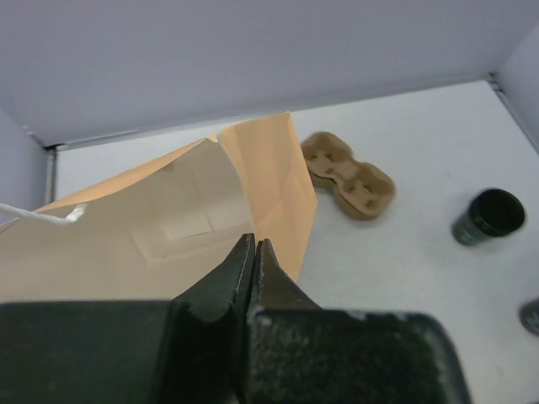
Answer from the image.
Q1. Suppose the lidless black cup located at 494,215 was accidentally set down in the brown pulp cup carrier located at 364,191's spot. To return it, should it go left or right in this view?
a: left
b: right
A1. b

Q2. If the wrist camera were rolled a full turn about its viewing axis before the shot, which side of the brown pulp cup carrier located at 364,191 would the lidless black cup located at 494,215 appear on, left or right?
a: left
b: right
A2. b

